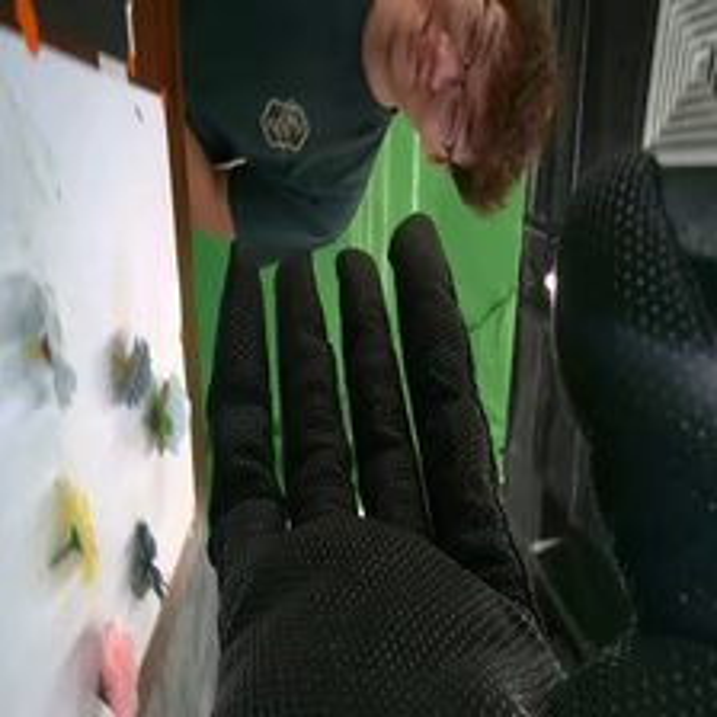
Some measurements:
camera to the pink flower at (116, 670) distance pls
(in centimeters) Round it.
Looks like 26 cm.
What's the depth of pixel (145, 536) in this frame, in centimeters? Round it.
Close to 33 cm.
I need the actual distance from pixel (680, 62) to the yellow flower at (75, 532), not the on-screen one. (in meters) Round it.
Roughly 2.09 m in a straight line.
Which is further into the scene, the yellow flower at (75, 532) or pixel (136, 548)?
Pixel (136, 548) lies farther out.
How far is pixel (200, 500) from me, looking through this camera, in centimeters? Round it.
Roughly 48 cm from the viewpoint.
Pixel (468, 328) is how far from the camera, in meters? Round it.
1.45 m or so.
